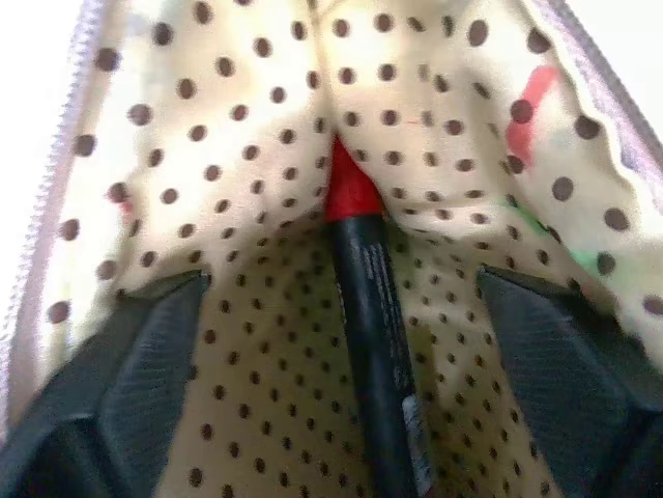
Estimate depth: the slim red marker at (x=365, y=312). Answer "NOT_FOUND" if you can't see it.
Roughly 118 mm.
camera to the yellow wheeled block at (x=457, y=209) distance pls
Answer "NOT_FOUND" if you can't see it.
NOT_FOUND
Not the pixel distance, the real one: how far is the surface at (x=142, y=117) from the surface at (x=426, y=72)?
Roughly 59 mm.
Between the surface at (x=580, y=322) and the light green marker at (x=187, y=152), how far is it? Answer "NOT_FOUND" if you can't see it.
NOT_FOUND
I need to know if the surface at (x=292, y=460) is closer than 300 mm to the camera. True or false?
True.
